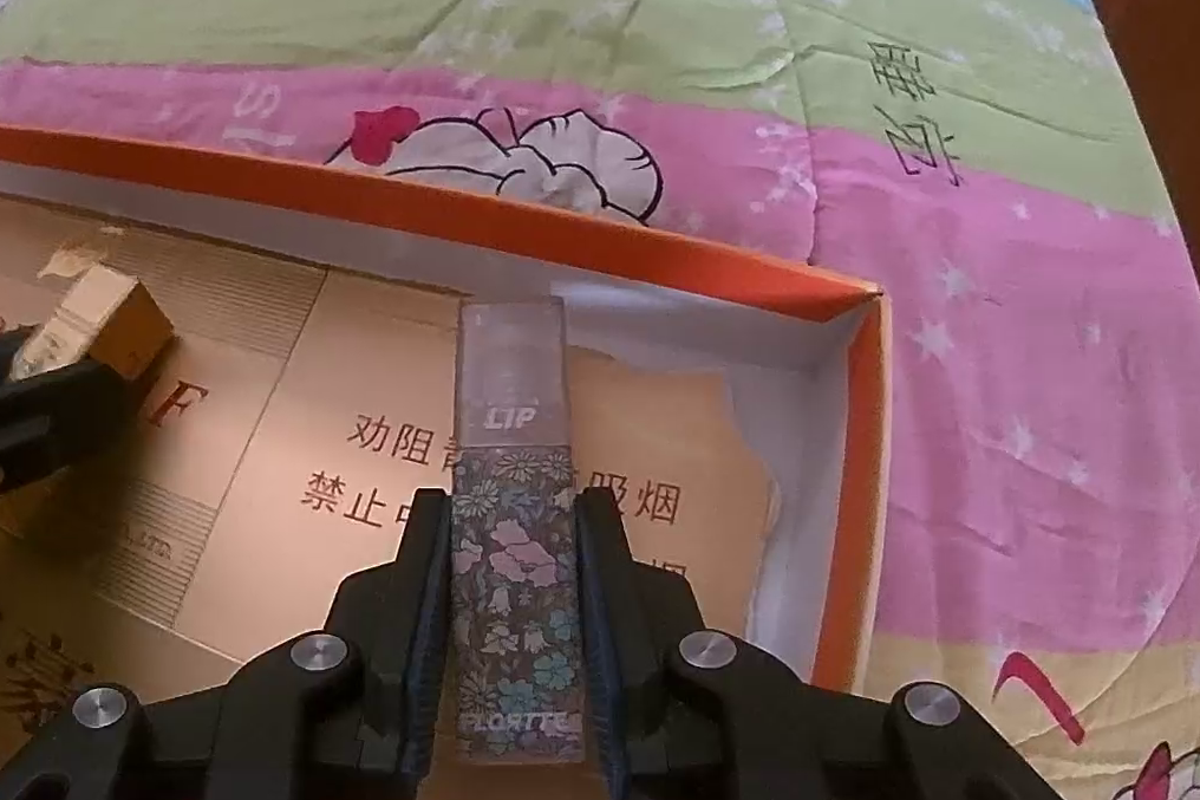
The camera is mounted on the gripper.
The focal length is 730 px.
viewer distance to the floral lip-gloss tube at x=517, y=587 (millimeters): 104
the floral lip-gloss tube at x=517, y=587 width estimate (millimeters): 18
